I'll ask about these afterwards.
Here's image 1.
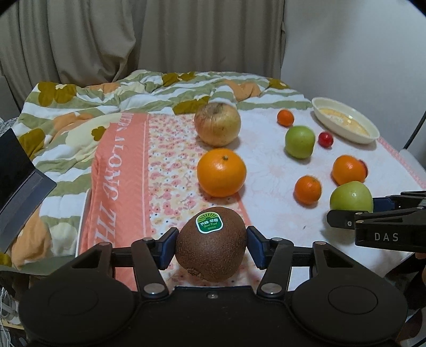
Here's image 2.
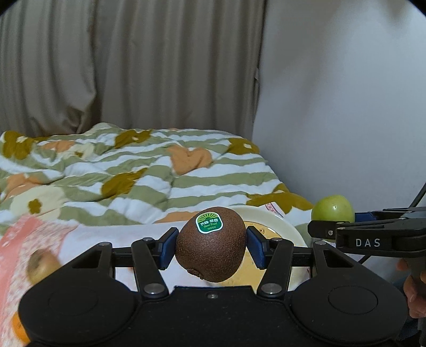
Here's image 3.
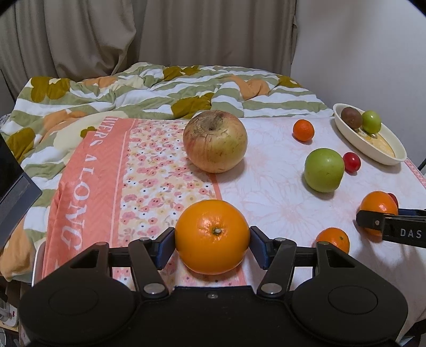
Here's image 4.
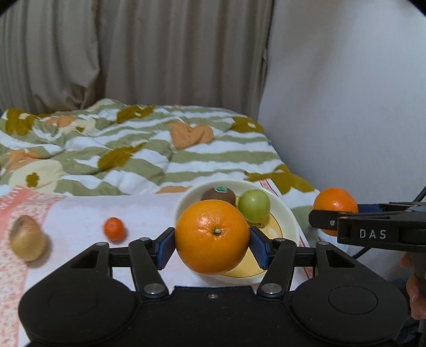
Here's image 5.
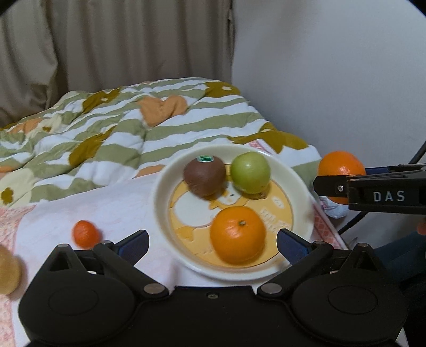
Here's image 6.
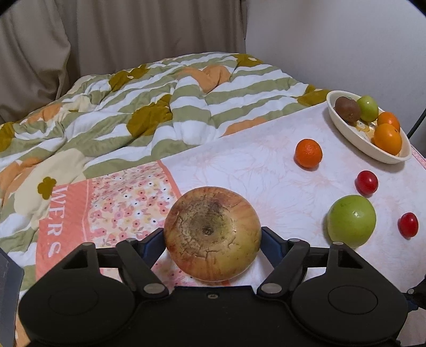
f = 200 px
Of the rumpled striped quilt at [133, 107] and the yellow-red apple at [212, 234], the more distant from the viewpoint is the rumpled striped quilt.
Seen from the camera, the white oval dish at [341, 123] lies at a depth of twenty-five centimetres.
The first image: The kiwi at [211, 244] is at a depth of thirteen centimetres.
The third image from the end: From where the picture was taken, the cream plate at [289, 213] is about thirty-two centimetres away.
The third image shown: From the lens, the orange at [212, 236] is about thirteen centimetres away.
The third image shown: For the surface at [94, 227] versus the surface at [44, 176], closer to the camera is the surface at [94, 227].
